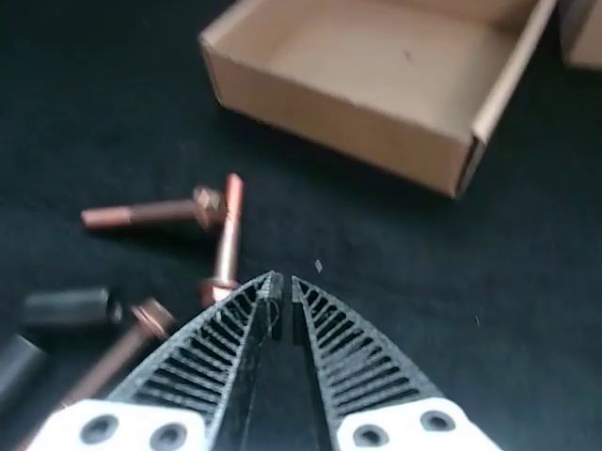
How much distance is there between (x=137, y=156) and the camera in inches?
10.45

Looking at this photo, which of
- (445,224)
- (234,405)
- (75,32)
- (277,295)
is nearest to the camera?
(234,405)

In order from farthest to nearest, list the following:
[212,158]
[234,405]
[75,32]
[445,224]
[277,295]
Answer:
[75,32]
[212,158]
[445,224]
[277,295]
[234,405]

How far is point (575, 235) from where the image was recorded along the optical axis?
0.667ft

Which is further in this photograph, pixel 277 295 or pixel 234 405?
pixel 277 295

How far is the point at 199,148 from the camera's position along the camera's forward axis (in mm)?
265

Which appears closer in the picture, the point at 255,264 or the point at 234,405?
the point at 234,405

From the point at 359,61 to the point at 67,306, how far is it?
0.22 meters

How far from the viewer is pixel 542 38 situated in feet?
0.98

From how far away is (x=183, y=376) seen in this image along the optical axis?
89 millimetres

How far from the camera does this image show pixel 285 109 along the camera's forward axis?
24.1 cm

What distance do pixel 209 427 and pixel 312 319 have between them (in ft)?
0.13

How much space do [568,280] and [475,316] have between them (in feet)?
0.15

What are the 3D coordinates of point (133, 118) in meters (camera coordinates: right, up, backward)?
(-0.108, 0.066, -0.282)

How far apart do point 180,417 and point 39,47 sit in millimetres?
352

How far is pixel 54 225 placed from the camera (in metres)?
0.24

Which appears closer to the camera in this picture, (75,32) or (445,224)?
(445,224)

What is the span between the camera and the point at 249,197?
0.784 ft

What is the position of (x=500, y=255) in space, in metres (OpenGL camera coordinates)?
(0.096, -0.017, -0.202)

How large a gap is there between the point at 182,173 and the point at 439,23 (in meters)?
0.20

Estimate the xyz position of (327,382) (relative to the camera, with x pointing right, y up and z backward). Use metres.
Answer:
(0.006, -0.034, -0.089)

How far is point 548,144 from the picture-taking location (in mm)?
237
